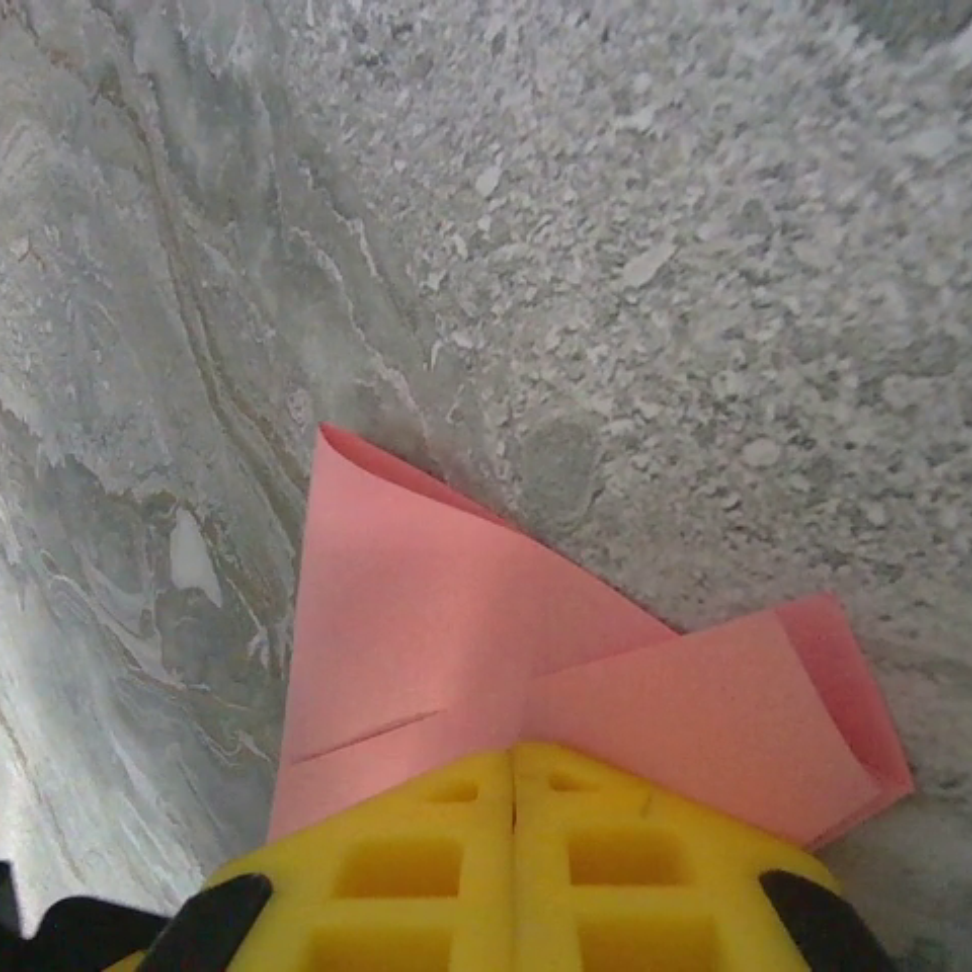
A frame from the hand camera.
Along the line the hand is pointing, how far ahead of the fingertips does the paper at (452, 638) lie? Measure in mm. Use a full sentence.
Counting only the direction the gripper points, the paper at (452, 638) is ahead of the jaw tips by 12 mm.

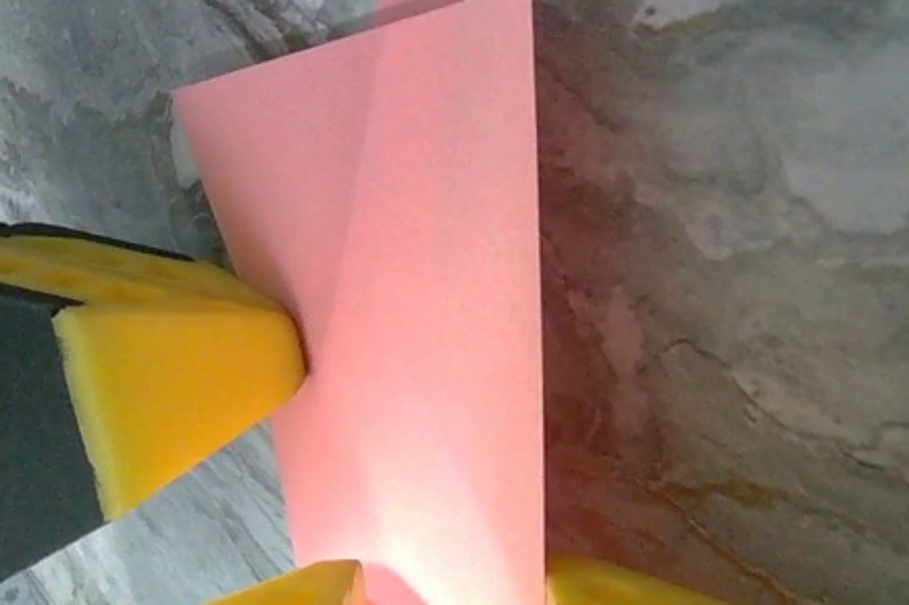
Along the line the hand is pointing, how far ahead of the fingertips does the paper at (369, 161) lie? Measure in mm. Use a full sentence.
Counting only the direction the gripper points, the paper at (369, 161) is ahead of the jaw tips by 39 mm.

